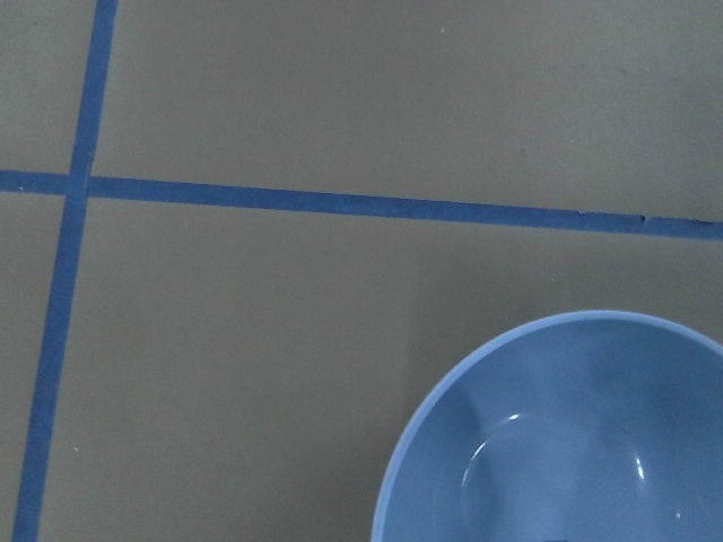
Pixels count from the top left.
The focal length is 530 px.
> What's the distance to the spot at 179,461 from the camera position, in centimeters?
22 cm.
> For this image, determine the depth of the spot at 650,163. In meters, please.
0.26 m.
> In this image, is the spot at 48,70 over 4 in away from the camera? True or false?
True.
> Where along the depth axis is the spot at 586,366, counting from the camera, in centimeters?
22 cm.
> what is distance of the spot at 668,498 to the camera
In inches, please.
9 in.
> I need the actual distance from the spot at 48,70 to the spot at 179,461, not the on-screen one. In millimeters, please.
186 mm.
